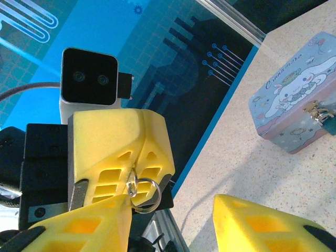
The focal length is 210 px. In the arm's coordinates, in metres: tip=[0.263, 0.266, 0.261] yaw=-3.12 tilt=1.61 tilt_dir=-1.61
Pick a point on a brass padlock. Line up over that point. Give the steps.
Brass padlock: pixel (315, 109)
Where the gripper would land: (172, 204)
Gap right in the picture ≈ 0.102 m
Gap up in the picture ≈ 0.219 m
Picture right, in the arm's axes = (cos(yaw), sin(yaw)) = (cos(-3.12), sin(-3.12)) = (-1.000, -0.022)
Picture up, in the arm's axes = (-sin(yaw), cos(yaw)) = (0.022, -1.000)
Move = gap right × picture right + gap up × picture up = 0.102 × (-1.000, -0.022) + 0.219 × (0.022, -1.000) = (-0.097, -0.221) m
Target = tip + move = (0.263, 0.266) + (-0.097, -0.221) = (0.166, 0.045) m
Distance to move = √((-0.097)² + (-0.221)²) = 0.241 m
Already lined up (within 0.02 m)? 0.241 ≥ 0.02, so no
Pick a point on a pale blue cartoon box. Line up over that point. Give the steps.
Pale blue cartoon box: pixel (294, 107)
Where the gripper would land: (172, 204)
Gap right in the picture ≈ 0.087 m
Gap up in the picture ≈ 0.230 m
Picture right, in the arm's axes = (cos(yaw), sin(yaw)) = (cos(-3.12), sin(-3.12)) = (-1.000, -0.022)
Picture up, in the arm's axes = (-sin(yaw), cos(yaw)) = (0.022, -1.000)
Move = gap right × picture right + gap up × picture up = 0.087 × (-1.000, -0.022) + 0.230 × (0.022, -1.000) = (-0.082, -0.232) m
Target = tip + move = (0.263, 0.266) + (-0.082, -0.232) = (0.181, 0.034) m
Distance to move = √((-0.082)² + (-0.232)²) = 0.246 m
Already lined up (within 0.02 m)? 0.246 ≥ 0.02, so no
